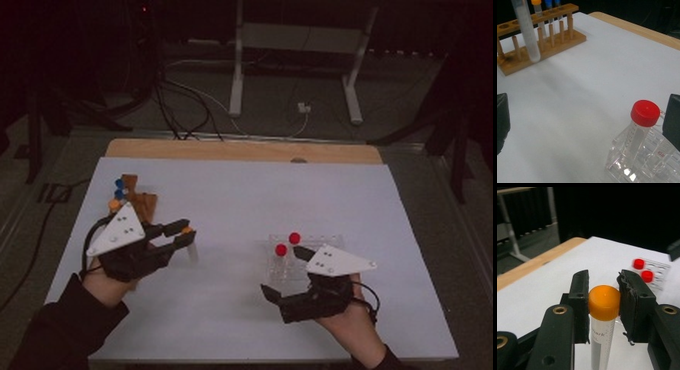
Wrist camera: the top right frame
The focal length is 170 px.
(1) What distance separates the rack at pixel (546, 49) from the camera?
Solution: 0.404 m
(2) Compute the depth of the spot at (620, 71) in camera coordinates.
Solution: 0.375 m
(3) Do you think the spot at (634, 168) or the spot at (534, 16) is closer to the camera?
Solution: the spot at (634, 168)
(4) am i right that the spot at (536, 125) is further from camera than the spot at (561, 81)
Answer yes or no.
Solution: no
